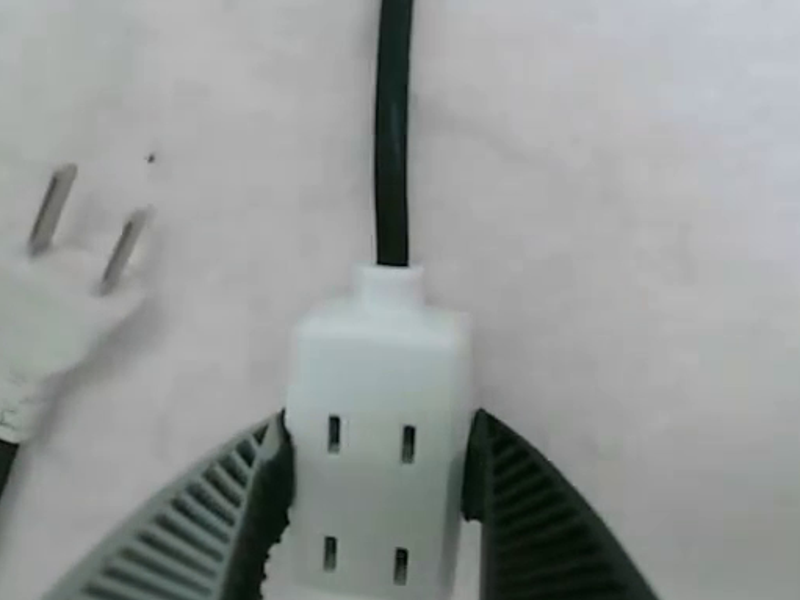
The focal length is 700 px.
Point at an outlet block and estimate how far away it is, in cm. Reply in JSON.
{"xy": [371, 406], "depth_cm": 11.4}
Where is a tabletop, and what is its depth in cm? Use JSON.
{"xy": [661, 169], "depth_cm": 11.6}
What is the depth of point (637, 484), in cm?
14.0
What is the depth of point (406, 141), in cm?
11.5
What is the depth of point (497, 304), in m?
0.125
